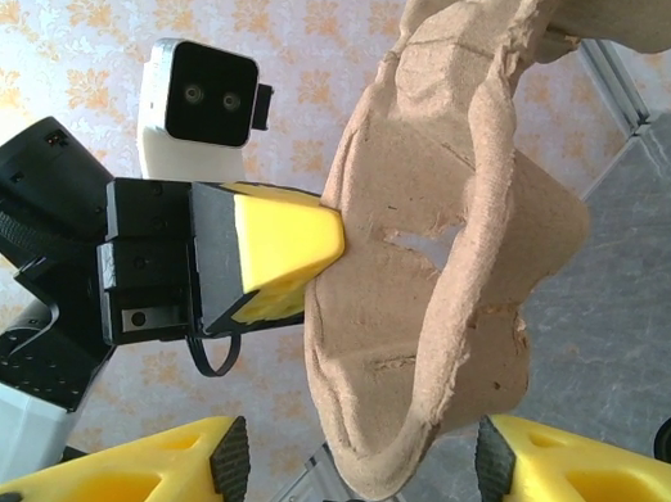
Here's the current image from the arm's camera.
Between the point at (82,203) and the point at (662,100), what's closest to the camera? The point at (82,203)
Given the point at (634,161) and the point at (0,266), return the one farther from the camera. The point at (634,161)
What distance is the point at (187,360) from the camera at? 715 mm
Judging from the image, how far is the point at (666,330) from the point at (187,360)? 600 mm
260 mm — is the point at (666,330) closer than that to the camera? No
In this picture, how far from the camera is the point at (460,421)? 118 mm
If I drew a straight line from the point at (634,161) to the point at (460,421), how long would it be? 784 mm
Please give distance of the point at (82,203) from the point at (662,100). 885 mm
